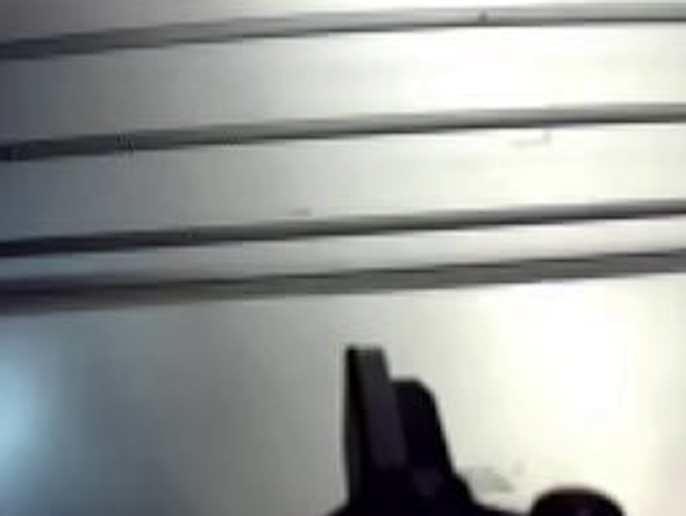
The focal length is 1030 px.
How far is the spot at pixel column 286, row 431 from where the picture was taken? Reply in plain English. Roughly 533mm from the viewpoint.
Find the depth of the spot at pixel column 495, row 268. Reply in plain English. The camera is 513mm from the spot at pixel column 495, row 268.
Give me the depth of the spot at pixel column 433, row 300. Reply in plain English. It's roughly 507mm from the lens.
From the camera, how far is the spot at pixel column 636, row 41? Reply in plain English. Somewhere near 477mm.
